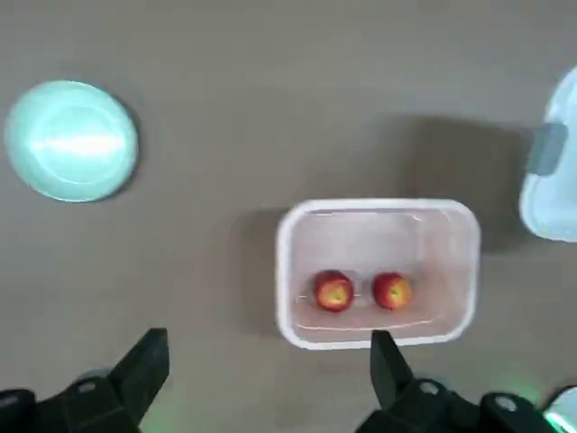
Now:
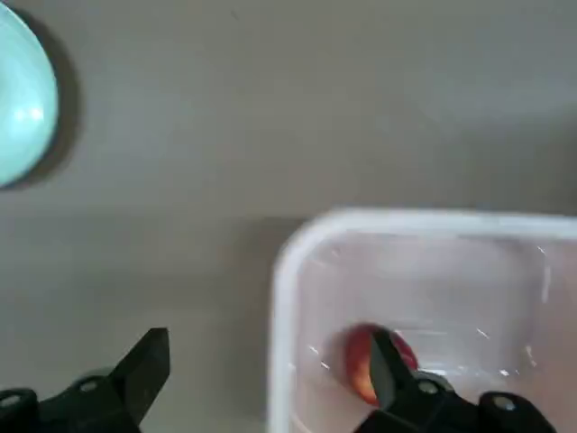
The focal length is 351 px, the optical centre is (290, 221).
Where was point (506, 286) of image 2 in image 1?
[405, 239]
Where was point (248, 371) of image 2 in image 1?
[257, 304]
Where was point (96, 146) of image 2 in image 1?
[156, 170]
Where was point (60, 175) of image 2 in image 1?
[133, 189]
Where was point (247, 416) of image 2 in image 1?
[258, 333]
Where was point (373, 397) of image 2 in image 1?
[333, 304]
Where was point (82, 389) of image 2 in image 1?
on the gripper
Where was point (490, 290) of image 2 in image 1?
[397, 242]
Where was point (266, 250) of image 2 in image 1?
[264, 227]
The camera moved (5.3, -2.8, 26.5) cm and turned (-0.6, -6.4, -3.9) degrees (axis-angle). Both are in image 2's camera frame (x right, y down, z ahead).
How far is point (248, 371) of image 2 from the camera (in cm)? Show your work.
In image 1: (257, 304)
Lens distortion: small
With the camera's turn undone = (257, 304) rotated by (0.6, 6.4, 3.9) degrees = (291, 299)
Shift in y = 299 - 371 = -72 px
Pixels from centre = 299 - 221 = 78 px
Depth = (focal length · move down - pixels from centre · move ahead) / shift = (351 · (-2.8) - 78 · 26.5) / (-72) = (-982.8 - 2067) / (-72) = -3049.8 / (-72) = 42.4 cm
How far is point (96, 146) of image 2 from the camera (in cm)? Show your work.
In image 1: (156, 170)
Lens distortion: small
With the camera's turn undone = (156, 170) rotated by (0.6, 6.4, 3.9) degrees = (203, 161)
Shift in x = 203 - 96 = 107 px
Pixels from centre = 203 - 290 = -87 px
Depth = (focal length · move right - pixels from centre · move ahead) / shift = (351 · 5.3 - (-87) · 26.5) / 107 = (1860.3 - (-2305.5)) / 107 = 4165.8 / 107 = 38.9 cm
